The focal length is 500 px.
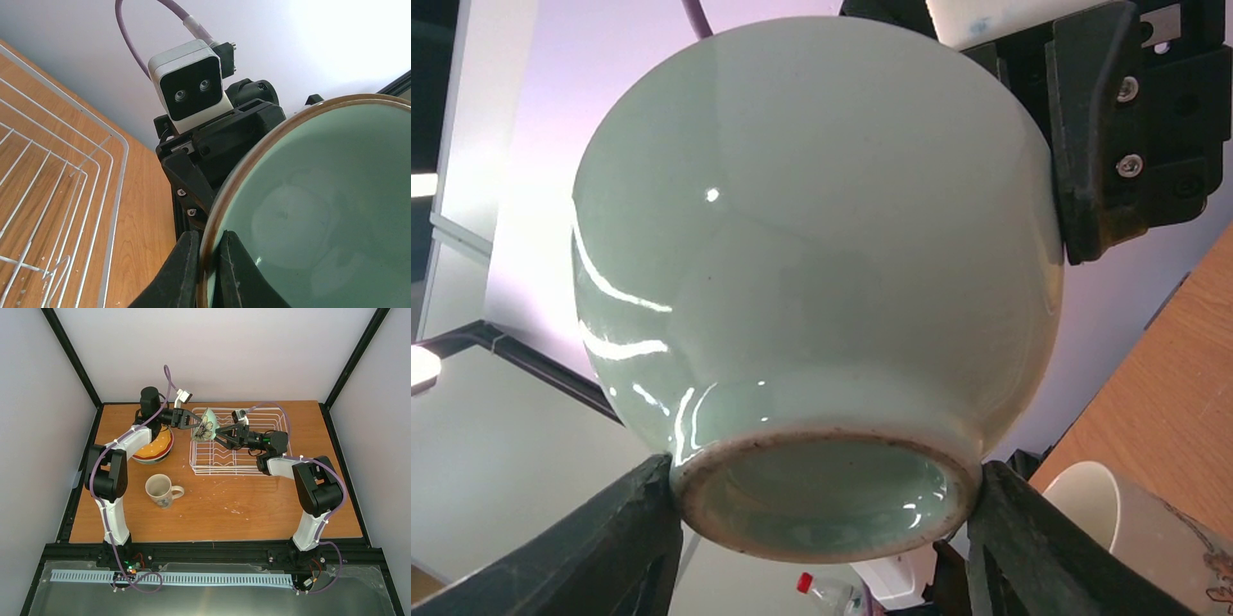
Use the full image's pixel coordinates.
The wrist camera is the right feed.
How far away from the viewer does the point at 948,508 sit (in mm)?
85

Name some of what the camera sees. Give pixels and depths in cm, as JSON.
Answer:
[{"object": "bowl", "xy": [822, 232], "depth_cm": 7.5}]

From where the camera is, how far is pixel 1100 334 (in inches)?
26.49

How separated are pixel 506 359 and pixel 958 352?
3.249 feet

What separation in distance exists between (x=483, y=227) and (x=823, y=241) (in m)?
1.127

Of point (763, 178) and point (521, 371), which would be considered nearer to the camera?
point (763, 178)

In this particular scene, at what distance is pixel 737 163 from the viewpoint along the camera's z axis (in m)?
0.078

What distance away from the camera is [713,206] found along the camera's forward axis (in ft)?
0.255

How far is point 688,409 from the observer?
81mm

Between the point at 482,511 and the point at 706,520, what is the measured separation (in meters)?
1.309

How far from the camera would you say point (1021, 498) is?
0.075 m

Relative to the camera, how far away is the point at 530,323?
0.866 metres

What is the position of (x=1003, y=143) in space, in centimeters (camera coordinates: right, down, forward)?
(3.2, -2.8, 8.7)

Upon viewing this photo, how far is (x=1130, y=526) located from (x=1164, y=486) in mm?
230

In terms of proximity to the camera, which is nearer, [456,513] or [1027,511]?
[1027,511]

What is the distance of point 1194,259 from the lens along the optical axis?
0.614 meters

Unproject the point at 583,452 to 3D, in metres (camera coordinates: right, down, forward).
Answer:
(-0.457, 0.285, 0.958)

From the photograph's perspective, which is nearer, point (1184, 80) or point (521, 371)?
point (1184, 80)
